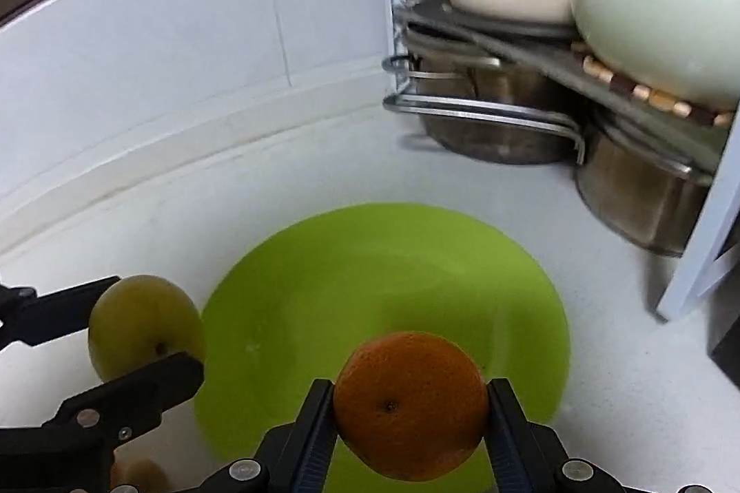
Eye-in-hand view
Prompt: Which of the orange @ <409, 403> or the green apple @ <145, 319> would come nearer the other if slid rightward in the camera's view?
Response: The green apple.

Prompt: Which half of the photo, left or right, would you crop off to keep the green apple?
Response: Right.

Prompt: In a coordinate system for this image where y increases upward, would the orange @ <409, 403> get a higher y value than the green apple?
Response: No.

